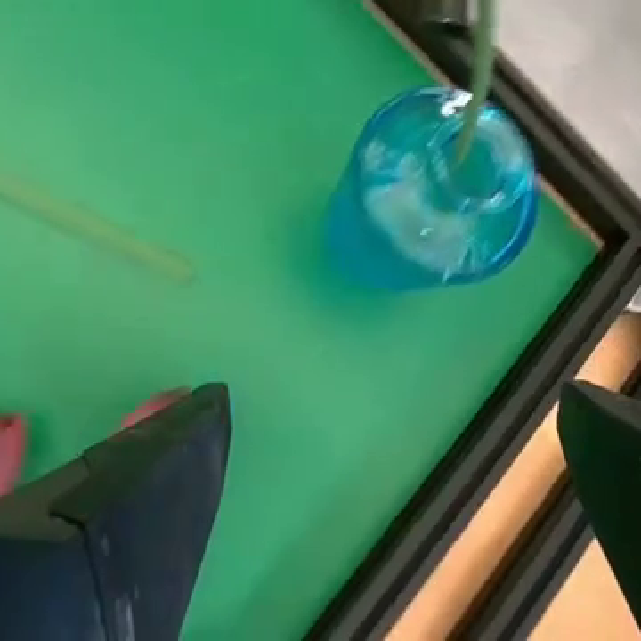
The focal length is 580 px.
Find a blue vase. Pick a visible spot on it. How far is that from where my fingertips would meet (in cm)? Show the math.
Where the fingertips would meet: pixel (389, 415), depth ≈ 10.9 cm
Blue vase: pixel (433, 189), depth ≈ 20.0 cm
Forward = object depth - fingertip depth = 20.0 - 10.9 = 9.1 cm
Right of the fingertips ≈ 2.4 cm
Down from the fingertips ≈ -6.2 cm
Total distance = √(forward² + right² + down²) = √(9.1² + 2.4² + (-6.2)²) = 11.3 cm
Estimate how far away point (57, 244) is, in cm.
23.8
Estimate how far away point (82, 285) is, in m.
0.239
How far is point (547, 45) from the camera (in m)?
0.316
